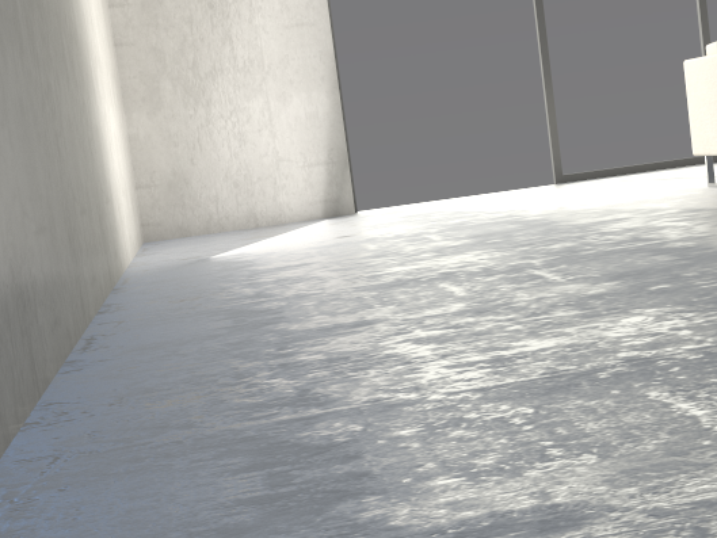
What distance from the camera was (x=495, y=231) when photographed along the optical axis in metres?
4.67

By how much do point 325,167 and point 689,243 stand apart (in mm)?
3594

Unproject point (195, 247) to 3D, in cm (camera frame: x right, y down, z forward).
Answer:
(-79, -11, 591)

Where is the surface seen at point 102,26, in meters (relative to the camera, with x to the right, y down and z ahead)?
(-1.24, -1.18, 5.87)

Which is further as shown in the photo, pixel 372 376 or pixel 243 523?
pixel 372 376

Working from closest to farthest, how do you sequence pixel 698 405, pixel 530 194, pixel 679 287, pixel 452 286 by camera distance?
pixel 698 405
pixel 679 287
pixel 452 286
pixel 530 194

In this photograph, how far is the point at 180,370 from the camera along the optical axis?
2.48 m

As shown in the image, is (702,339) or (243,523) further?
(702,339)

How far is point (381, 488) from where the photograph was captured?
1462mm

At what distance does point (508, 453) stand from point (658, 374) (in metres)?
0.43

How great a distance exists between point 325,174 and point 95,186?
8.87ft

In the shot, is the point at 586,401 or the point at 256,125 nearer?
the point at 586,401

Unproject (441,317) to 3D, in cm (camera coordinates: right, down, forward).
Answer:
(19, 11, 271)

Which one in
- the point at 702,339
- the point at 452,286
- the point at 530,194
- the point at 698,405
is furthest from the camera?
the point at 530,194

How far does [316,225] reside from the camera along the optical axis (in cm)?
634

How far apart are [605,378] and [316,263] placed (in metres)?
2.50

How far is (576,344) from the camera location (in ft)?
7.17

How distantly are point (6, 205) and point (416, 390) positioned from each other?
884 millimetres

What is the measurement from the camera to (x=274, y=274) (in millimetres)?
4138

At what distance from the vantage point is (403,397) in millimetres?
1946

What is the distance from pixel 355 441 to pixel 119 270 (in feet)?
10.6

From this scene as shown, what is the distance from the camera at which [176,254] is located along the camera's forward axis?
18.5 feet

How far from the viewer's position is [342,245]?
4.91 m
